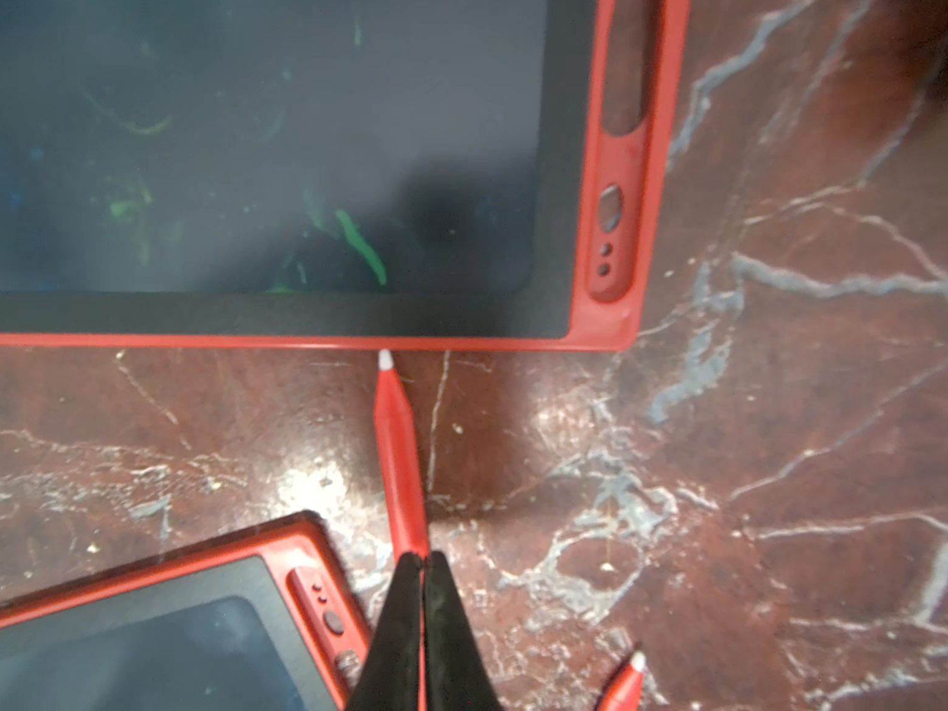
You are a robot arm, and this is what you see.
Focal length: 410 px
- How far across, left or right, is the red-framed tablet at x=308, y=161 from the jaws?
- 2.4 cm left
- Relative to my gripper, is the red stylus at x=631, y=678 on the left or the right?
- right
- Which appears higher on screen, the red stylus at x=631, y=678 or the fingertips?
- the fingertips
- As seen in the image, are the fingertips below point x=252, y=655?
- no
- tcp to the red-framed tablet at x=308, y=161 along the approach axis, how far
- 2.9 cm
